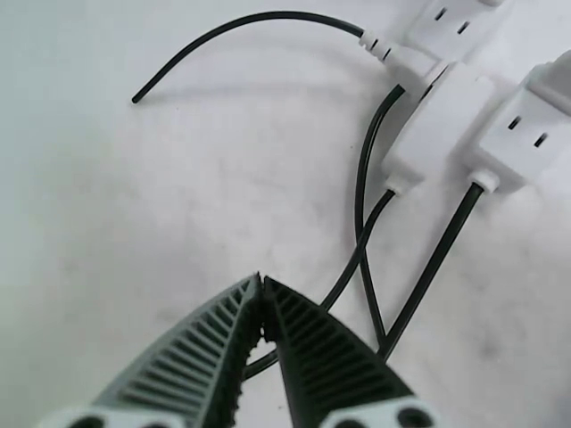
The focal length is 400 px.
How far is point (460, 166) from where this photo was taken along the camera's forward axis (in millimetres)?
158

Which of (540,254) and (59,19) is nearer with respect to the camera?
(540,254)

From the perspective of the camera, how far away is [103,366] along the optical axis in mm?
167

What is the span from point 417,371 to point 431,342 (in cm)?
1.2

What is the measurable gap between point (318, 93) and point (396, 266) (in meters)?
0.079

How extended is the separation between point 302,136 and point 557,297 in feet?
0.372

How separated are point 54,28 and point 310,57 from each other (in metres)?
0.124

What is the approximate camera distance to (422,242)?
0.513 ft

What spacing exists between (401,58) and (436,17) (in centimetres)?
2.4

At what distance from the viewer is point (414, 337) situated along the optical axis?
15.1 cm

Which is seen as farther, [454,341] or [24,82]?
[24,82]

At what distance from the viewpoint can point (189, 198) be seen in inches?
6.80

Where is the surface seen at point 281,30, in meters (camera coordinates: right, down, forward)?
(0.002, -0.079, 0.180)

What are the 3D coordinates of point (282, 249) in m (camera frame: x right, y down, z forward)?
(0.002, 0.016, 0.164)

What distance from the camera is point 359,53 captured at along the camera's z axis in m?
0.174

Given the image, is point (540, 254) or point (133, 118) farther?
point (133, 118)

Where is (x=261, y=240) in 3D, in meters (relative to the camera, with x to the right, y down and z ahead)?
(-0.006, 0.013, 0.166)

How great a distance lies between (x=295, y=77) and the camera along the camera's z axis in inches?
6.90

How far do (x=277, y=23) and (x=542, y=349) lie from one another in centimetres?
16.7

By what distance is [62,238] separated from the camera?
6.98 inches

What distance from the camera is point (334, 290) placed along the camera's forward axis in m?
0.152
